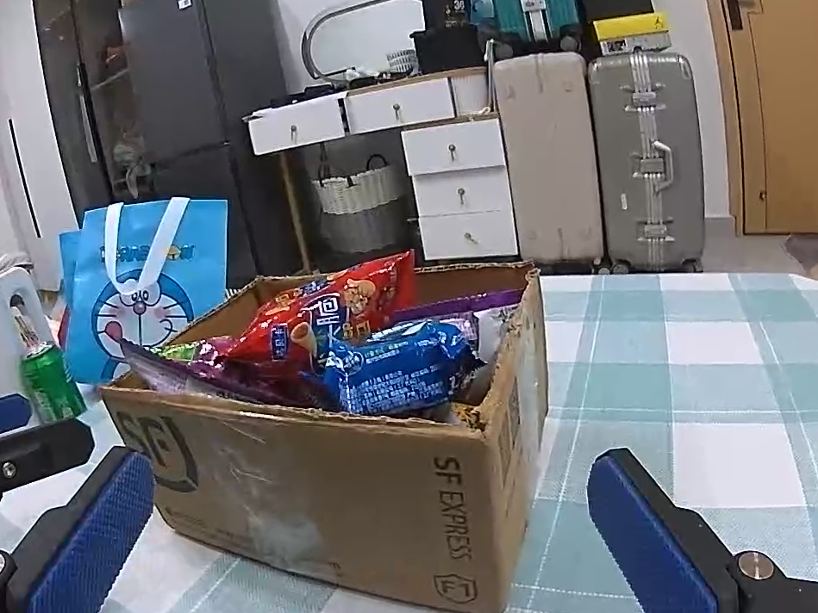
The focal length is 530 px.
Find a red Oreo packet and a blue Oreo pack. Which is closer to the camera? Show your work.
Red Oreo packet: pixel (353, 303), depth ~ 23.6 cm
Blue Oreo pack: pixel (415, 365), depth ~ 18.9 cm
Comparison: 18.9 < 23.6
Closer: blue Oreo pack
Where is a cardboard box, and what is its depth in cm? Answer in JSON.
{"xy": [406, 509], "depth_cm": 18.0}
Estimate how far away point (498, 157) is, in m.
1.675
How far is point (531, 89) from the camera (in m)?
1.530
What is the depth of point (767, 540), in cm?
18.0
